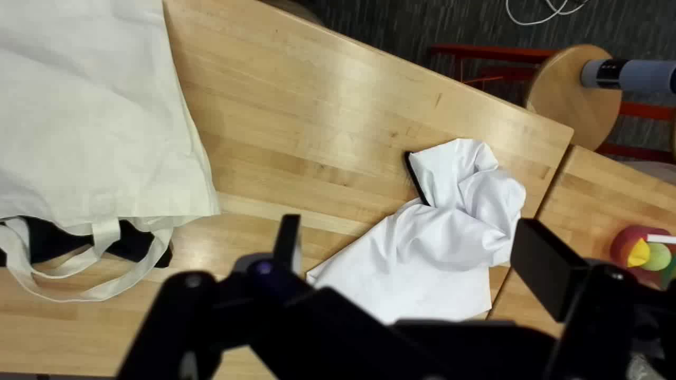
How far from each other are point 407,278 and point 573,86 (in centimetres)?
82.5

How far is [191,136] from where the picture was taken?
406 millimetres

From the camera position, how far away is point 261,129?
53.6 centimetres

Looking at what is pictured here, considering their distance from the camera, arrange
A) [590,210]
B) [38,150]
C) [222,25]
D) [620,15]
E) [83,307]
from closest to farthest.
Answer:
1. [38,150]
2. [222,25]
3. [83,307]
4. [590,210]
5. [620,15]

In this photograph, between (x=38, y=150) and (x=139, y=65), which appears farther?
(x=139, y=65)

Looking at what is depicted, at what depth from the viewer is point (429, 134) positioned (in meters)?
0.618

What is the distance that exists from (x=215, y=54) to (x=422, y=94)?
304 millimetres

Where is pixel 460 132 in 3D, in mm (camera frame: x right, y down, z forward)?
(200, -95, 637)

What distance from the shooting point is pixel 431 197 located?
2.087 ft

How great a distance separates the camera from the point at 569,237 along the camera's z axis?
2.689ft

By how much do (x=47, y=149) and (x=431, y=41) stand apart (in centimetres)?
161.3

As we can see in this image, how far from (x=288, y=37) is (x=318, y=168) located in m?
0.187

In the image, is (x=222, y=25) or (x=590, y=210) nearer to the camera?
(x=222, y=25)

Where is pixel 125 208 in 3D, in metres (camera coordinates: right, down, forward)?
(-0.209, 0.018, 0.379)

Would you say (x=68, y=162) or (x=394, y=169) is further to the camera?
(x=394, y=169)

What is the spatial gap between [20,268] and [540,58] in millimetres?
1271

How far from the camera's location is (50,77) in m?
0.368

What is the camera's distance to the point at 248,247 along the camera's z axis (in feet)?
1.926

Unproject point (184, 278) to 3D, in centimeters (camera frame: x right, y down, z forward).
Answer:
(-4.3, 2.5, 10.8)

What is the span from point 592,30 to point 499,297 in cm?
175.9

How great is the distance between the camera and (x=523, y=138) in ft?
2.250

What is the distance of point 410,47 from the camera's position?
5.485 feet

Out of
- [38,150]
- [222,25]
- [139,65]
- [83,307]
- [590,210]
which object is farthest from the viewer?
[590,210]
